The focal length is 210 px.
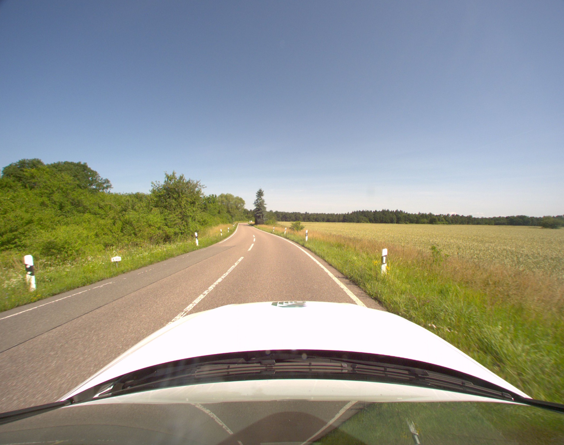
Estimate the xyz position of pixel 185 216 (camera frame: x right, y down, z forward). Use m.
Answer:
(-8.91, -0.43, 18.73)

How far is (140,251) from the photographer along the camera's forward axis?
10894 millimetres

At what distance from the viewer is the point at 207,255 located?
10.5 meters

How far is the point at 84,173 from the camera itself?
6493cm

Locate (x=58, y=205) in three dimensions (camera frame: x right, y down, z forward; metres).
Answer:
(-24.15, -1.69, 22.40)

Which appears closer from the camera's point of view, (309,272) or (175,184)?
(309,272)

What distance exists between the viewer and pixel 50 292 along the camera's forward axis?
5085 millimetres

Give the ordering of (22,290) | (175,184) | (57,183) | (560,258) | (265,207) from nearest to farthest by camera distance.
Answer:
1. (22,290)
2. (560,258)
3. (175,184)
4. (57,183)
5. (265,207)

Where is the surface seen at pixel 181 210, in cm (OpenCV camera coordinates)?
(-889, -94, 1788)

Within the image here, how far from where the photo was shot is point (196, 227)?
21.0 meters

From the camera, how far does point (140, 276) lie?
22.4 ft

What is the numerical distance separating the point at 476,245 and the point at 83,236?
24.2m

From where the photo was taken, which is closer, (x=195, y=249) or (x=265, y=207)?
(x=195, y=249)

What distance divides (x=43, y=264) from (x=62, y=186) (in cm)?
2440

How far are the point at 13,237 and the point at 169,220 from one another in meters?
7.59

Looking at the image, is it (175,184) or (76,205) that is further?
(76,205)

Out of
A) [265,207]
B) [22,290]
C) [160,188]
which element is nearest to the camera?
[22,290]

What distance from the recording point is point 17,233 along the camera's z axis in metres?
10.1

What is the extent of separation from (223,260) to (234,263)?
98 cm

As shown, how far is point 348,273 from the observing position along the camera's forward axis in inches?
230

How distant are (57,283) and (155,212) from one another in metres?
13.7

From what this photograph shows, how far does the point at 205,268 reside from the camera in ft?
24.4

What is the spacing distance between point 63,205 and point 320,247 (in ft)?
91.1
